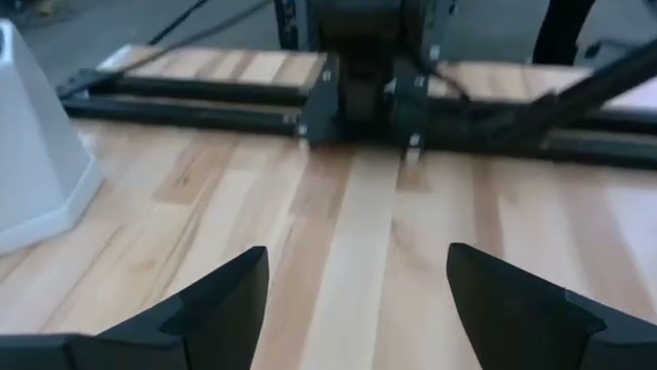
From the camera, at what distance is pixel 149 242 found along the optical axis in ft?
1.01

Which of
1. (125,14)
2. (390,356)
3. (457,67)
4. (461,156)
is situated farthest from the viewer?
(125,14)

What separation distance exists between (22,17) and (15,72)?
3.64m

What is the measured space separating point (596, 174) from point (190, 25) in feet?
9.60

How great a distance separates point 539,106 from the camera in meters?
0.35

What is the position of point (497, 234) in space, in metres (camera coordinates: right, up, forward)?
(0.134, -0.039, 0.296)

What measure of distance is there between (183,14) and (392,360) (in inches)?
122.34

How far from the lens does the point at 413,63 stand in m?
0.41

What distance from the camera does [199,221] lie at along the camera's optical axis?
0.32 meters

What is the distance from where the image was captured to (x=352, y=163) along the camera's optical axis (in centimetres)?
36.5

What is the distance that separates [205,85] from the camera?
1.508 ft

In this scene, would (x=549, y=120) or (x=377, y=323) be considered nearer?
(x=377, y=323)

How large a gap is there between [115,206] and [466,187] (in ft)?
1.05

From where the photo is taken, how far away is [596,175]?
1.110 ft

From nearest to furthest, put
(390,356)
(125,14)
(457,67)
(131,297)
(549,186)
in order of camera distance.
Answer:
(390,356) → (131,297) → (549,186) → (457,67) → (125,14)

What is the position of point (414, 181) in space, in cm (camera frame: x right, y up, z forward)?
(7.9, 0.3, 34.3)

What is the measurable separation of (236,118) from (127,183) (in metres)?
0.13

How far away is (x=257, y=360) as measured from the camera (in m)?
0.23

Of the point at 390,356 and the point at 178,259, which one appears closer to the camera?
the point at 390,356

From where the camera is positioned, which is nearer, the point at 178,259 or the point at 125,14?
the point at 178,259

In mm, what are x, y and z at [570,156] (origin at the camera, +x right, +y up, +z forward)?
(224, 26, 348)

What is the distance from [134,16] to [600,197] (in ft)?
11.11

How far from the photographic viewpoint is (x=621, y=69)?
1.015 feet
